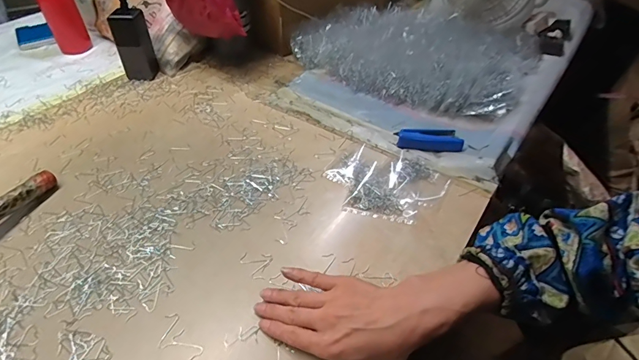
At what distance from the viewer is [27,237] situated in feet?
1.481

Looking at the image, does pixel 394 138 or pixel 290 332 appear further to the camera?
pixel 394 138

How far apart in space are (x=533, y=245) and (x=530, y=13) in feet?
2.389

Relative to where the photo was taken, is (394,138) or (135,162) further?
(394,138)

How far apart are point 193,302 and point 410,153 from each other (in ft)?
1.243

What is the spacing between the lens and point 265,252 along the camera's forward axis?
0.452 m

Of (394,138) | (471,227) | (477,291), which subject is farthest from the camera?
(394,138)

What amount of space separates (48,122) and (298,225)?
49.2 cm

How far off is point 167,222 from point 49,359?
0.609ft

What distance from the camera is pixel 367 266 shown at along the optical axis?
44.4cm

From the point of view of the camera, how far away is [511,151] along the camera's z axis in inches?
23.22

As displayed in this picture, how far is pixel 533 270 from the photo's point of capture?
0.335m

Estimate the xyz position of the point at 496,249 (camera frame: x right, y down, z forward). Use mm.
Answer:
(161, 63, 351)

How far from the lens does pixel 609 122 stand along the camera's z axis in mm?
1261

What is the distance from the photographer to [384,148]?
0.601m

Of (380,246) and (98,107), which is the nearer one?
(380,246)

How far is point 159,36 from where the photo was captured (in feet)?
2.433

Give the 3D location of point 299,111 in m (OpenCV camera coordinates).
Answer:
(-0.037, -0.122, 0.665)

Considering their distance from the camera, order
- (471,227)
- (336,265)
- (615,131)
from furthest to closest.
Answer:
(615,131) > (471,227) > (336,265)

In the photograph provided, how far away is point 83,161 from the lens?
55.2 cm

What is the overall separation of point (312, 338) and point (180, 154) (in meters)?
0.365

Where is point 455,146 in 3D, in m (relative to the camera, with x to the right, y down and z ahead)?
(0.212, -0.052, 0.598)

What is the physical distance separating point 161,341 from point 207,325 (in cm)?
4.7
